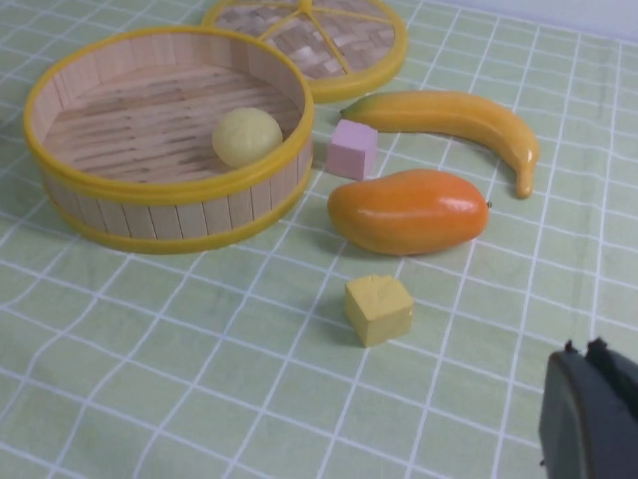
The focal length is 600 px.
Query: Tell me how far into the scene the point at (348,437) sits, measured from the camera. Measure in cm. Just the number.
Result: 37.3
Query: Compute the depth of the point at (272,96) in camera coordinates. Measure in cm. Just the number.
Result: 55.5
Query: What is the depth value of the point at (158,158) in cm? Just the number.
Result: 50.1
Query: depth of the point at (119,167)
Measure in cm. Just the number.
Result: 49.1
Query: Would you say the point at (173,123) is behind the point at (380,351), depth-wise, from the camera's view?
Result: Yes.
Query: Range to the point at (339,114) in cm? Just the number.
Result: 59.4
